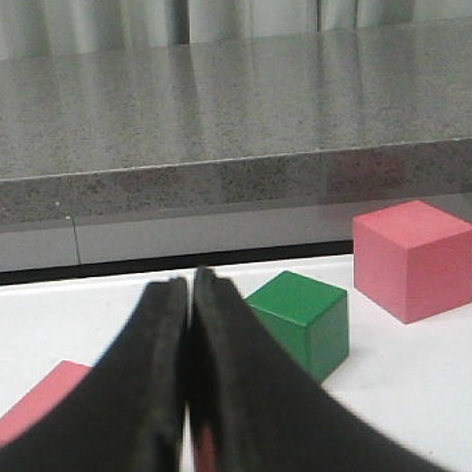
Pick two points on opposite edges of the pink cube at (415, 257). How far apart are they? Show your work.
Real size ≈ 9.1 cm
Endpoints: (415, 201), (415, 320)
Apparent size = 320 - 201 = 119 px
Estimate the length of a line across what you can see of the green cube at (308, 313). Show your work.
Real size ≈ 6.4 cm
Endpoints: (274, 279), (347, 352)
Apparent size = √((347 - 274)² + (352 - 279)²) = 103 px
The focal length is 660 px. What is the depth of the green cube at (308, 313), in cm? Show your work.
Depth = focal length · real size / apparent size = 660 · 6.4 / 103 = 41.0 cm
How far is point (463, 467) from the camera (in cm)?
34.5
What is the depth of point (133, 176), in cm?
53.1
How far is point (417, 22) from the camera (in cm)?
108.0
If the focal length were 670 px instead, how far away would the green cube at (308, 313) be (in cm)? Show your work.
Depth = focal length · real size / apparent size = 670 · 6.4 / 103 = 41.6 cm
